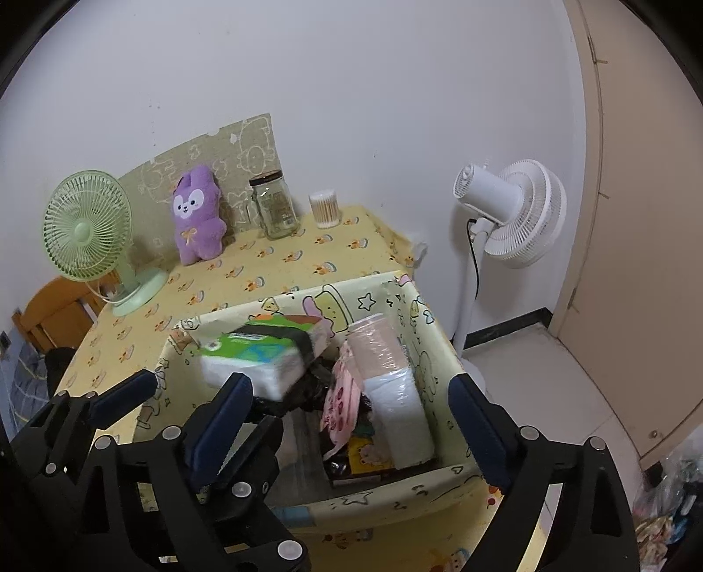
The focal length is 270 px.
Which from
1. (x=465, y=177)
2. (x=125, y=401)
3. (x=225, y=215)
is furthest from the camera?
(x=225, y=215)

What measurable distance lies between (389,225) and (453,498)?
70.8 cm

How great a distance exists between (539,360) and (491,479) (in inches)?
50.31

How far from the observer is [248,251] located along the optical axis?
54.6 centimetres

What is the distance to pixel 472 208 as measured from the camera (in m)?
0.564

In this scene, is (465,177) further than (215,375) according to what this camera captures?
Yes

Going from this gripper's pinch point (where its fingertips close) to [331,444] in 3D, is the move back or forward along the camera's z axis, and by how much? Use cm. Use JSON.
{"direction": "forward", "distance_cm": 2.3}

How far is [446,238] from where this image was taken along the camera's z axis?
30.85 inches

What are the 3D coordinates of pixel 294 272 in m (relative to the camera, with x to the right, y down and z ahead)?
(-0.089, -0.049, 0.431)

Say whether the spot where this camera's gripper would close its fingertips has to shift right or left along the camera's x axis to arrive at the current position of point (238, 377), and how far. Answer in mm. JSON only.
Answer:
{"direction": "left", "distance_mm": 46}

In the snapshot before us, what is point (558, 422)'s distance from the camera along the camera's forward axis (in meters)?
0.761

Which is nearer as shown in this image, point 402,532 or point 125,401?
point 125,401

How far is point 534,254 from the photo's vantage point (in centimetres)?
50.1

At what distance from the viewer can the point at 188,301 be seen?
43.2 centimetres

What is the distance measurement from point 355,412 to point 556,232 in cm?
58.2

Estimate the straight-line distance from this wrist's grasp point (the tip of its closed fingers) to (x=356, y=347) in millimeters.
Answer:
34

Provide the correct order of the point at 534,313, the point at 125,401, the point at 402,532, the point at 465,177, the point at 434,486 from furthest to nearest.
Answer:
the point at 534,313 > the point at 465,177 > the point at 402,532 > the point at 125,401 > the point at 434,486

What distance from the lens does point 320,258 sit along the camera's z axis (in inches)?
18.04

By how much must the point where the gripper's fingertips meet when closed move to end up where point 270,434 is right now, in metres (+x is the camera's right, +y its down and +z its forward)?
(-0.036, 0.021, -0.024)

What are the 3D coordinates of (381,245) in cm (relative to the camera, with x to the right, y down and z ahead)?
(5.5, -10.0, 46.0)

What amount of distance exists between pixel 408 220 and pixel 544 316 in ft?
3.175

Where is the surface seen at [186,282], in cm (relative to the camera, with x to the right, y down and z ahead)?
(-34.0, -4.3, 49.4)

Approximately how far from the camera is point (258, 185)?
497 millimetres

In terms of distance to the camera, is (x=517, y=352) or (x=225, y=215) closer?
(x=225, y=215)

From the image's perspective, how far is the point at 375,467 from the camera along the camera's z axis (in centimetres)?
15.0

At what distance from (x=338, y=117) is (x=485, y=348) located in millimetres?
1106

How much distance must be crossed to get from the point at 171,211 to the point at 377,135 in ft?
1.869
